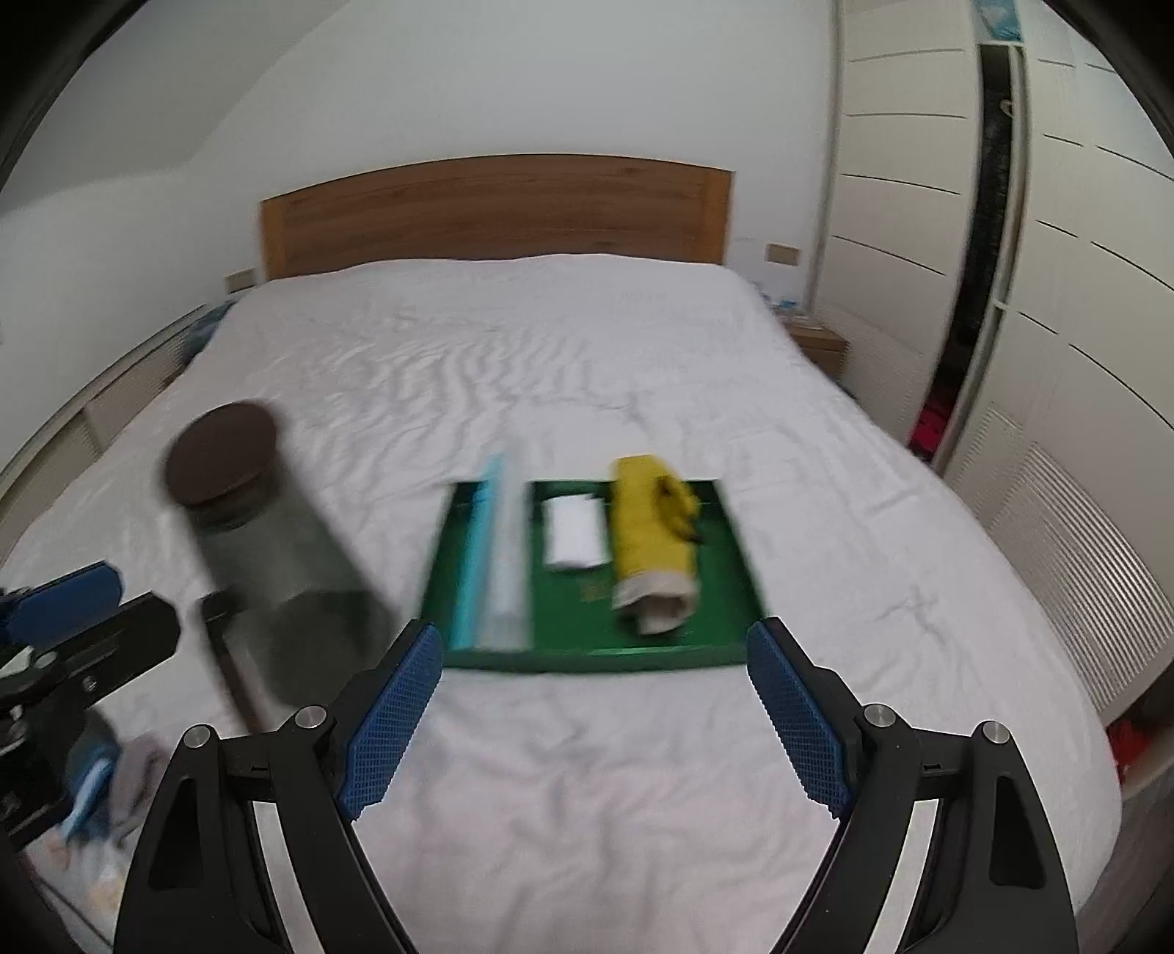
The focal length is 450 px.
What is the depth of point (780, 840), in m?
0.221
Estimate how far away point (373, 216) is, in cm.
120.8
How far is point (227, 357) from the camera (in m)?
0.813
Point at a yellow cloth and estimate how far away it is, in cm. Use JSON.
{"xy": [654, 508], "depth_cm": 43.9}
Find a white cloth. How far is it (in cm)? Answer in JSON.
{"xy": [548, 813], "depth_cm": 24.1}
